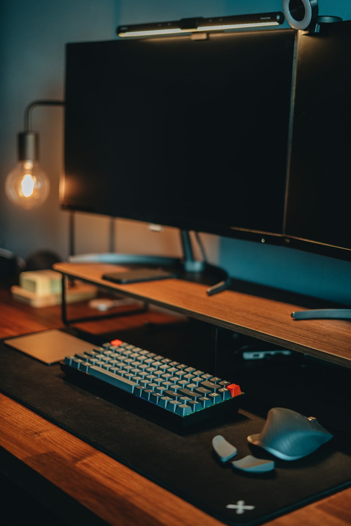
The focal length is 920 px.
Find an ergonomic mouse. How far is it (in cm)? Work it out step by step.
Location: (290, 434)
Opposite edges: (248, 436), (332, 435)
Size in the image = √((332 - 248)² + (436 - 435)²) = 84 px
Real size ≈ 12.3 cm
Distance = focal length · real size / size in the image = 920 · 12.3 / 84 = 134.7 cm
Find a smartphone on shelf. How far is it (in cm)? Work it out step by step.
Location: (139, 275)
Opposite edges: (103, 277), (177, 274)
Size in the image = √((177 - 103)² + (277 - 274)²) = 74 px
Real size ≈ 15.2 cm
Distance = focal length · real size / size in the image = 920 · 15.2 / 74 = 189.0 cm
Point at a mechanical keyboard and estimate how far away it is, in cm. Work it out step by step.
Location: (154, 382)
Opposite edges: (66, 356), (238, 407)
Size in the image = √((238 - 66)² + (407 - 356)²) = 179 px
Real size ≈ 29.1 cm
Distance = focal length · real size / size in the image = 920 · 29.1 / 179 = 149.6 cm
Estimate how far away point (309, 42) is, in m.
1.544
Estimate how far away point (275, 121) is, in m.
1.618
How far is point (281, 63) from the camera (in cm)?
159.9
